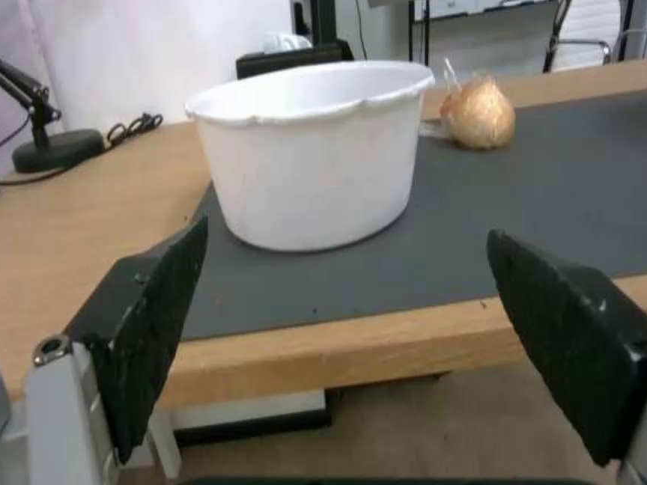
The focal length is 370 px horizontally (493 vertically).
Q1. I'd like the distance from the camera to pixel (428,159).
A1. 17.5 in

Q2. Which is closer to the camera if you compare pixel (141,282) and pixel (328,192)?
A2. Pixel (141,282)

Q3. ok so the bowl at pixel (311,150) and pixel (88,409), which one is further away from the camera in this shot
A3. The bowl at pixel (311,150)

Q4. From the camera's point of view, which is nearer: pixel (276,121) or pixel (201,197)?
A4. Pixel (276,121)

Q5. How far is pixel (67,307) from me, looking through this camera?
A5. 11.1 in

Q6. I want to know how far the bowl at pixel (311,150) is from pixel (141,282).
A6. 7.1 in

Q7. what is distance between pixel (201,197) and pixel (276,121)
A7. 8.8 in

